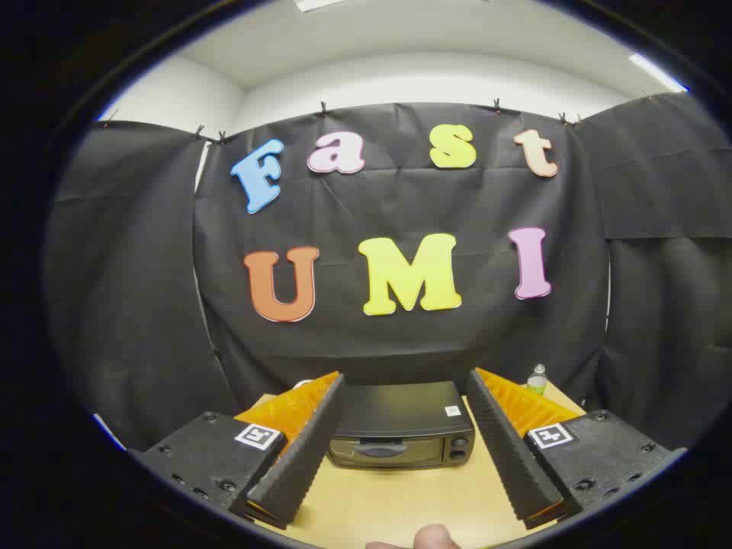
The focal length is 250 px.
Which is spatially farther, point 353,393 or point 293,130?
point 293,130

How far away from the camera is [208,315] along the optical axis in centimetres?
93.6

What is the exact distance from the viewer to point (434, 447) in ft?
1.180

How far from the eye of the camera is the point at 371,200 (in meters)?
0.883

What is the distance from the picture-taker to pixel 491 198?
82.2 cm

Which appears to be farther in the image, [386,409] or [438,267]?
[438,267]

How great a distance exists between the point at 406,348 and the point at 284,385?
547 millimetres

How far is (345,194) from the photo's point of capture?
2.943ft

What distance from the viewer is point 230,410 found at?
2.857 feet

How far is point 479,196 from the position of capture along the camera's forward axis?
834 millimetres

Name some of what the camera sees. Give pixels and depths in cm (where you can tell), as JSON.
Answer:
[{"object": "pale wooden table", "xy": [402, 504]}, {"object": "black cloth wall", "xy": [402, 335], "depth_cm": 85.3}, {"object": "small bottle", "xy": [537, 379], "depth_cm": 51.6}, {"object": "toaster oven", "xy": [401, 433], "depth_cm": 40.0}]

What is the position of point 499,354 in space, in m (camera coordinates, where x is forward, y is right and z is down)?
(0.801, 0.501, 0.358)

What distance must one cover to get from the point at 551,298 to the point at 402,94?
128.5 centimetres

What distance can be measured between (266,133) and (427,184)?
86.6 centimetres

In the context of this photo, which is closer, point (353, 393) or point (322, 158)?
point (353, 393)

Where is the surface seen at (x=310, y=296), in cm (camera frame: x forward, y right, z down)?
(89.9, -20.8, 9.4)

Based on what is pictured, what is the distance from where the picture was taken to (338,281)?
35.03 inches

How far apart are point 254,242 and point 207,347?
1.921 ft
